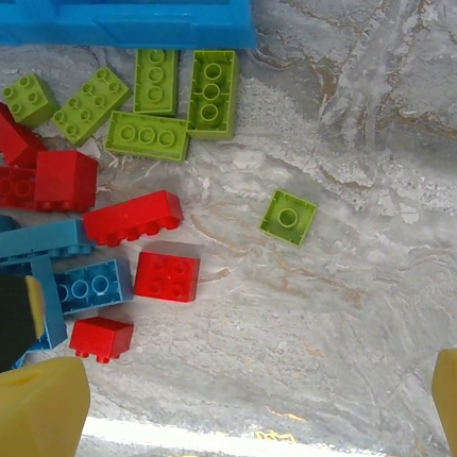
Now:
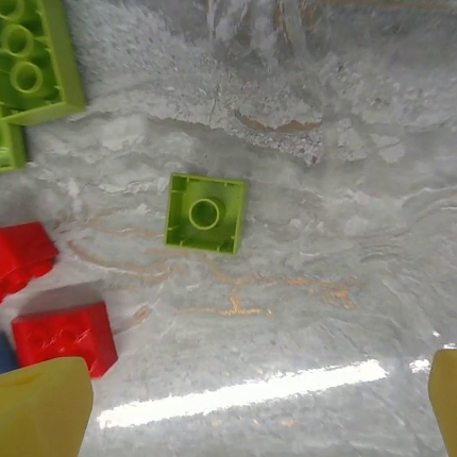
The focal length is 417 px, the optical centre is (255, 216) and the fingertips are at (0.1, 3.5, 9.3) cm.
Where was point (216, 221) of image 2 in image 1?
[293, 223]
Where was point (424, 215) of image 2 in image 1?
[421, 261]
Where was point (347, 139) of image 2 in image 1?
[384, 201]
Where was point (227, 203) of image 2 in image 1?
[302, 217]
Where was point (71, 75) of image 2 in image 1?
[232, 118]
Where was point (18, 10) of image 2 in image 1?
[217, 75]
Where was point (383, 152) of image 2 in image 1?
[404, 215]
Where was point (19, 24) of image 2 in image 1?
[214, 83]
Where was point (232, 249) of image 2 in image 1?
[298, 243]
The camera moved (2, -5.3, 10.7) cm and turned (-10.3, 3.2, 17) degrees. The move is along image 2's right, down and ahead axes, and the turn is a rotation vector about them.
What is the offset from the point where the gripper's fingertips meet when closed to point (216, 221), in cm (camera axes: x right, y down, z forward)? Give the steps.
In image 1: (293, 223)
Lens distortion: small
Corrected for the turn = (293, 223) rotated by (10.3, -3.2, -17) degrees = (260, 140)
Shift in y = 140 - 221 = -81 px
Pixels from centre = 140 - 216 = -76 px
Depth = (focal length * move down - pixels from centre * move ahead) / shift = (417 * (-5.3) - (-76) * 10.7) / (-81) = (-2210.1 - (-813.2)) / (-81) = -1396.9 / (-81) = 17.2 cm
Right of the camera = (x - centre x) * depth / focal length = (216 - 255) * 17.2 / 417 = -1.6 cm
Down from the camera = (y - centre y) * depth / focal length = (221 - 216) * 17.2 / 417 = 0.2 cm
From the fingertips = (right, down, depth) - fingertips = (-1.6, 0.2, 17.2) - (0.1, 3.5, 9.3) = (-1.7, -3.3, 7.9) cm
If I closed now, would that point be between the fingertips? no
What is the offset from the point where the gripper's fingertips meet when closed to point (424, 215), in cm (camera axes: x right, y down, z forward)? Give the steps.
In image 1: (421, 261)
Lens distortion: small
Corrected for the turn = (421, 261) rotated by (10.3, -3.2, -17) degrees = (391, 140)
Shift in y = 140 - 215 = -75 px
Pixels from centre = 140 - 216 = -76 px
Depth = (focal length * move down - pixels from centre * move ahead) / shift = (417 * (-5.3) - (-76) * 10.7) / (-75) = (-2210.1 - (-813.2)) / (-75) = -1396.9 / (-75) = 18.6 cm
Right of the camera = (x - centre x) * depth / focal length = (424 - 255) * 18.6 / 417 = 7.5 cm
Down from the camera = (y - centre y) * depth / focal length = (215 - 216) * 18.6 / 417 = 0.0 cm
From the fingertips = (right, down, depth) - fingertips = (7.5, 0.0, 18.6) - (0.1, 3.5, 9.3) = (7.4, -3.5, 9.3) cm
If I closed now, would that point be between the fingertips? no
